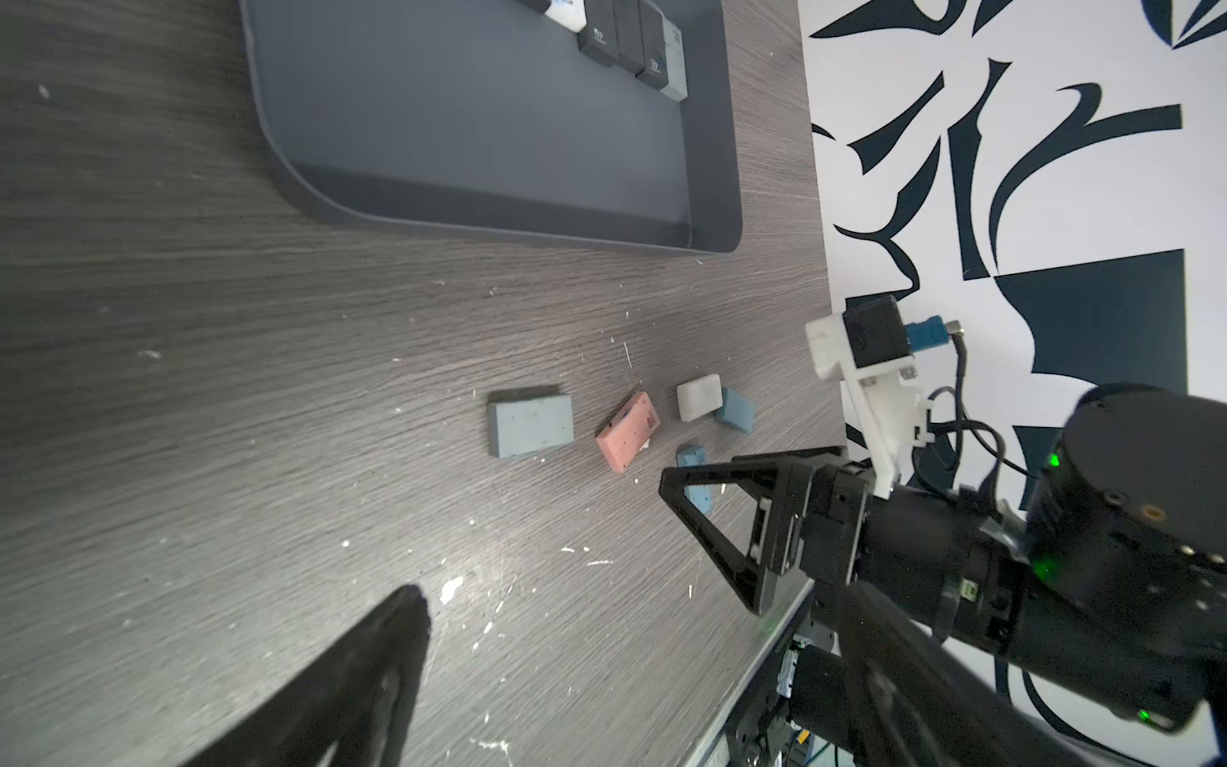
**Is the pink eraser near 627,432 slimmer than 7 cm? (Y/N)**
Y.

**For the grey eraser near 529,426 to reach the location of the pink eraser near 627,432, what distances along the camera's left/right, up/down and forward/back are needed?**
4.9 cm to the right / 1.0 cm down / 5.1 cm forward.

